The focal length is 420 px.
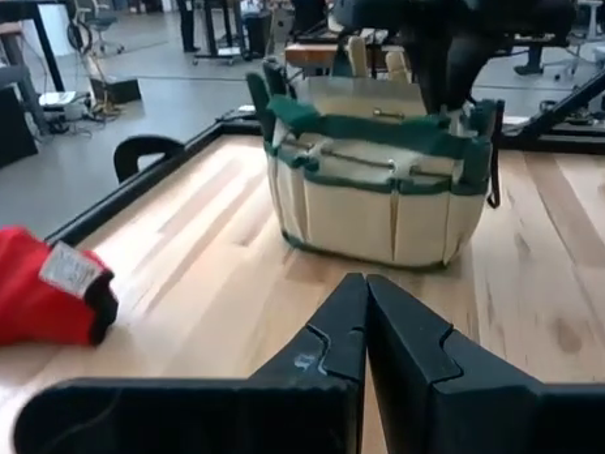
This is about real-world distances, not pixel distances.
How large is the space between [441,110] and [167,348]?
0.965 ft

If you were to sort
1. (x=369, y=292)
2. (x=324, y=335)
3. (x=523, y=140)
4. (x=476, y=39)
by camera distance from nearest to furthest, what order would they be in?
(x=324, y=335)
(x=369, y=292)
(x=476, y=39)
(x=523, y=140)

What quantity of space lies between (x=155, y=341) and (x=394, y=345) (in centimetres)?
31.5

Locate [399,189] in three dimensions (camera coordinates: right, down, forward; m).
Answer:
(0.077, -0.029, 0.330)

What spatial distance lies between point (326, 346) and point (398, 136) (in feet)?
0.910

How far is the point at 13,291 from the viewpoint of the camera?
34.1 cm

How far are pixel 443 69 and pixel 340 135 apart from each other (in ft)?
0.328

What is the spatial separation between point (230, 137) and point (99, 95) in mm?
3920

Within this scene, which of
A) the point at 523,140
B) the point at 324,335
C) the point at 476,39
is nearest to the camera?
the point at 324,335

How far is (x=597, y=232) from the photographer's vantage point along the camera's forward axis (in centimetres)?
41.8

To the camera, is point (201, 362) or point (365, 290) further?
point (201, 362)

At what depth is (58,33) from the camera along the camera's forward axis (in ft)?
13.505

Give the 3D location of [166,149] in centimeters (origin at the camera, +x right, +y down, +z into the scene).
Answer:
(-20.4, -11.7, 64.9)

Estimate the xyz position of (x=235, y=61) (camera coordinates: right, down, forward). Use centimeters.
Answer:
(-77.9, -193.4, 499.4)

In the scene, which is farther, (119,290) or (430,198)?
(119,290)

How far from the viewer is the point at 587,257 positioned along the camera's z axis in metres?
0.386

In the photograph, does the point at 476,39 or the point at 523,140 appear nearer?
the point at 476,39

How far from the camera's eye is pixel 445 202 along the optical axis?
1.101 ft

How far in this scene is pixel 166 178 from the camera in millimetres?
637

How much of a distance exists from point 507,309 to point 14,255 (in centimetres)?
41.1

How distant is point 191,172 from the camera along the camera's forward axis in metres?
0.648

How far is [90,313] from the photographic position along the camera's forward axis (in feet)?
1.085

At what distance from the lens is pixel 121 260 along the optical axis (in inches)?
18.05
